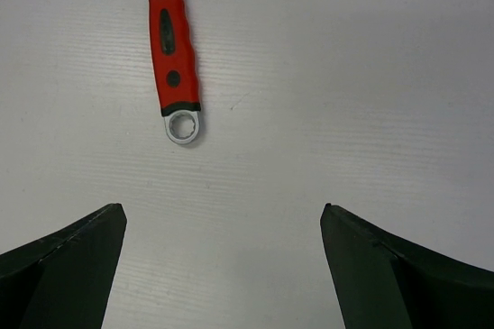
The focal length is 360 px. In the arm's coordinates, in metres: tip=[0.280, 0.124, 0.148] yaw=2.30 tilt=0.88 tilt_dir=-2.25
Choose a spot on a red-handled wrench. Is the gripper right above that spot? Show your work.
Red-handled wrench: pixel (174, 50)
Where the gripper would land: (257, 190)
Offset right in the image ≈ -0.066 m
Offset up in the image ≈ 0.115 m
Image right, in the arm's axes = (cos(yaw), sin(yaw)) = (cos(2.30), sin(2.30)) = (-0.666, 0.746)
Image up, in the arm's axes = (-sin(yaw), cos(yaw)) = (-0.746, -0.666)
Move = offset right × image right + offset up × image up = -0.066 × (-0.666, 0.746) + 0.115 × (-0.746, -0.666) = (-0.042, -0.126) m
New position = tip + move = (0.280, 0.124) + (-0.042, -0.126) = (0.238, -0.002) m
Distance to move = √((-0.042)² + (-0.126)²) = 0.133 m
Lined up (within 0.02 m)? 0.133 ≥ 0.02, so no
